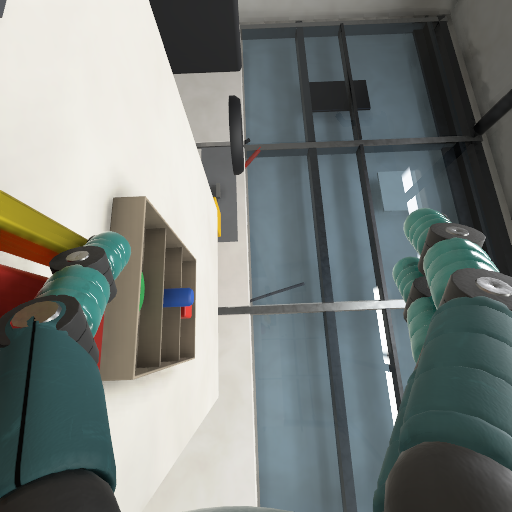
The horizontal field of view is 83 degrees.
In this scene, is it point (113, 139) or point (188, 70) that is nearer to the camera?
point (113, 139)

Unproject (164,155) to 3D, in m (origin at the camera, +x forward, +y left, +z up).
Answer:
(0.496, 0.156, 0.171)

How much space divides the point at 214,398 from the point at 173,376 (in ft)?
1.608

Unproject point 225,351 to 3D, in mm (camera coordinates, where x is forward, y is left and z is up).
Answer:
(2177, 228, -714)

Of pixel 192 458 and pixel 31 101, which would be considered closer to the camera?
pixel 31 101

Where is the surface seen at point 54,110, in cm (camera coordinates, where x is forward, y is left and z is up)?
(22.0, 15.3, 11.0)

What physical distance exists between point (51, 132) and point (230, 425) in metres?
2.233

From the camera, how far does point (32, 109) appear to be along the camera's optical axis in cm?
19.8

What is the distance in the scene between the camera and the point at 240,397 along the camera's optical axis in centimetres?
209.2

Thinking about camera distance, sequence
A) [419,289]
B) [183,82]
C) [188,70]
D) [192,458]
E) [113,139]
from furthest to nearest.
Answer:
[183,82] → [192,458] → [188,70] → [113,139] → [419,289]

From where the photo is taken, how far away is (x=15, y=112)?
0.183 metres

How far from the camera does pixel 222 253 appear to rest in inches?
93.78

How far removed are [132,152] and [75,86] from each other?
11.5 centimetres

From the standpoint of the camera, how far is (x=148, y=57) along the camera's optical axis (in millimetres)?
436

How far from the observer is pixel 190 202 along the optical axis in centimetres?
68.7

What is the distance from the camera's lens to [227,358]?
85.18 inches

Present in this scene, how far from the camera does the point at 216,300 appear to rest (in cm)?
105.8

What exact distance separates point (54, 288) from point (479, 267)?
0.121 meters

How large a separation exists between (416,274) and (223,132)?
2.846 m

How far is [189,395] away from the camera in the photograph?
23.59 inches

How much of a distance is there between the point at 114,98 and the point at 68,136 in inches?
4.46

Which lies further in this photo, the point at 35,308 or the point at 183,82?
the point at 183,82

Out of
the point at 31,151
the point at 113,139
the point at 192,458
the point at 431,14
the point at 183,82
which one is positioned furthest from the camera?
the point at 431,14
